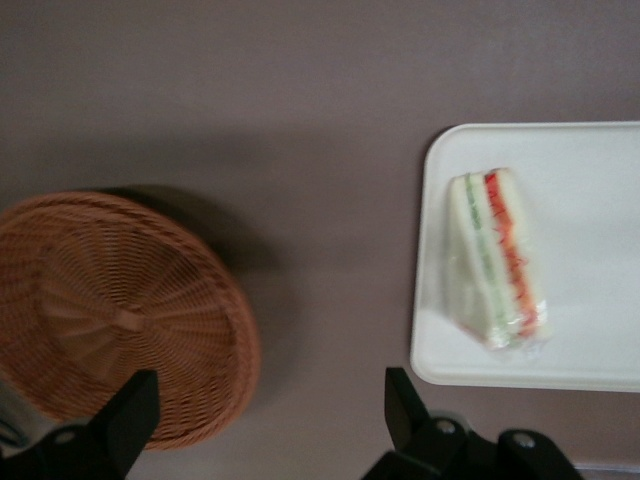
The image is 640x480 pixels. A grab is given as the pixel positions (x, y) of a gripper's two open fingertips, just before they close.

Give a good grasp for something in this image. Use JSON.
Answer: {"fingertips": [[457, 272], [535, 264]]}

